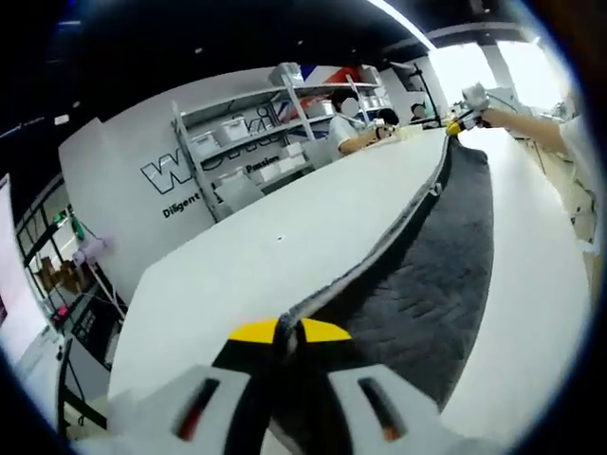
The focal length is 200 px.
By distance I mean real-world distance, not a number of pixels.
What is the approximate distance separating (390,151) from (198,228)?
2.147 metres

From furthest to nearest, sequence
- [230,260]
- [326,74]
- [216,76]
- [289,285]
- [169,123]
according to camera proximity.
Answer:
[326,74] > [216,76] > [169,123] > [230,260] > [289,285]

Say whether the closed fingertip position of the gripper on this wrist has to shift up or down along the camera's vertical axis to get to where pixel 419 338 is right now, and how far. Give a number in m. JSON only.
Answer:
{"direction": "down", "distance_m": 0.039}

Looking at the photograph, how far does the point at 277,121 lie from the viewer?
2.788m

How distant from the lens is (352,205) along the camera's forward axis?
0.492m

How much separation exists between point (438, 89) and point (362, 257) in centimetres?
592.1

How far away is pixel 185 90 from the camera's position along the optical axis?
6.213 feet

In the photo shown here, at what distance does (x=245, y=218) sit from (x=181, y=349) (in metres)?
0.643

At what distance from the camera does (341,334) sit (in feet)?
0.294

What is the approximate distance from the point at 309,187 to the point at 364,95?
163.91 inches

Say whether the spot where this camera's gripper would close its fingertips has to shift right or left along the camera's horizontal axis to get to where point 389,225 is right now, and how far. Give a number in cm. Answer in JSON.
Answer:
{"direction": "right", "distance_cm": 16.6}

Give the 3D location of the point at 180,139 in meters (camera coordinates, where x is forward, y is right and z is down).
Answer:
(1.958, -1.448, -1.098)

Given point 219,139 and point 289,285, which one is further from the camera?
point 219,139

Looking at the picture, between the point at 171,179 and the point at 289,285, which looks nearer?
the point at 289,285

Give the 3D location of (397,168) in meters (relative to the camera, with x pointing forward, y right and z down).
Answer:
(0.631, 0.357, -0.220)

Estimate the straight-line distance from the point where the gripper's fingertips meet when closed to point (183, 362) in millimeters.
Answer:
234

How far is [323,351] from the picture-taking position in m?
0.076

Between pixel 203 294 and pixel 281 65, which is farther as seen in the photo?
pixel 281 65

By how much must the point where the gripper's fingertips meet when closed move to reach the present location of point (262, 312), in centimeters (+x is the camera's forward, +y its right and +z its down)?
(14.0, -4.9, 6.8)

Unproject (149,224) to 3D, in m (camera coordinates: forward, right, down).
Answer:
(1.829, -1.719, -0.059)

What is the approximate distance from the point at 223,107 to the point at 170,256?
1.978m

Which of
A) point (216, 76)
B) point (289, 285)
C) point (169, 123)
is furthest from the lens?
point (216, 76)

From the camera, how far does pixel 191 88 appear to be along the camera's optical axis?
6.361 feet

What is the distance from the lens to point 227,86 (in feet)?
7.355

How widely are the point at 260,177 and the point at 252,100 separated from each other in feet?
3.678

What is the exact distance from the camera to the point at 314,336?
89mm

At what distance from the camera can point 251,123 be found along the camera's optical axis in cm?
259.4
